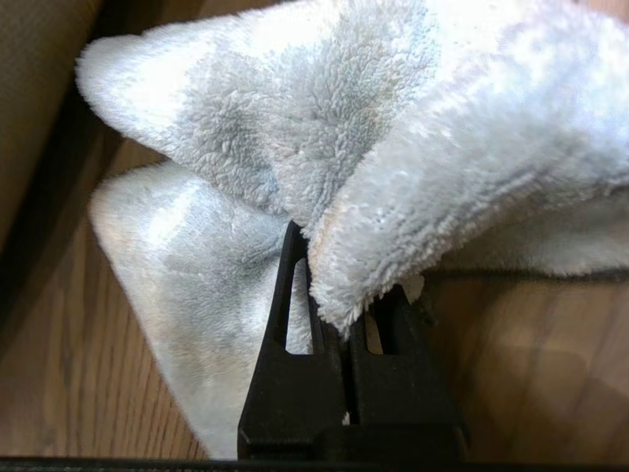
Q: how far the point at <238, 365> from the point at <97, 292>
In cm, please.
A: about 10 cm
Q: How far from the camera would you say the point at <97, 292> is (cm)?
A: about 20 cm
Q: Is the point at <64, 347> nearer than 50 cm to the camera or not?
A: yes
